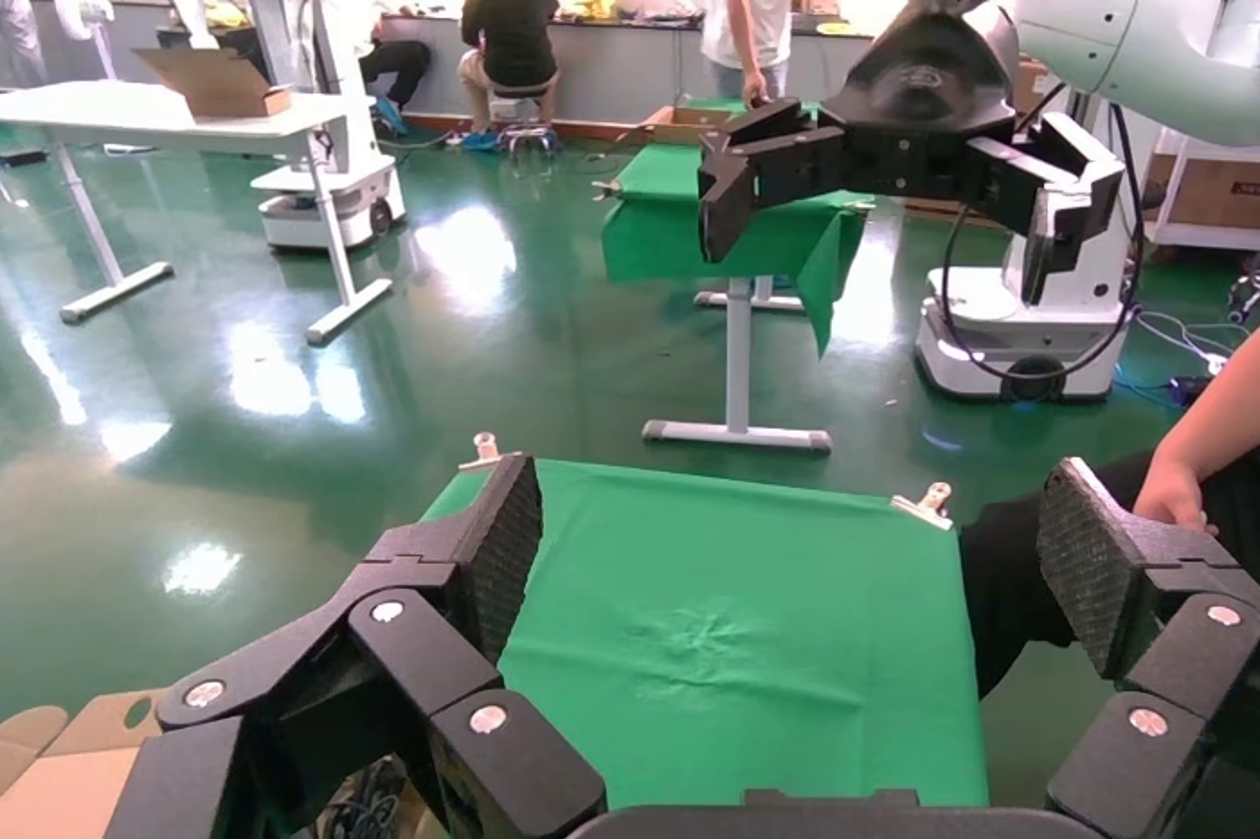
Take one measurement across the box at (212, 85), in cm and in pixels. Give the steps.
Actual size ≈ 22.0 cm
Edge pixels: (212, 49), (212, 116)
Size in pixels = 116 - 49 = 67 px
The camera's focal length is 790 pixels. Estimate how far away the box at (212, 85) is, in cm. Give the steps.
Depth = focal length × actual size / size in pixels = 790 × 22.0 / 67 = 259.4 cm
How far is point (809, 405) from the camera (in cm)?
256.2
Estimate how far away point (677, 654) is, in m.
0.725
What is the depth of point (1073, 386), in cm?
256.7
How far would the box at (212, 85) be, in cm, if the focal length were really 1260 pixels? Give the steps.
Depth = focal length × actual size / size in pixels = 1260 × 22.0 / 67 = 413.7 cm
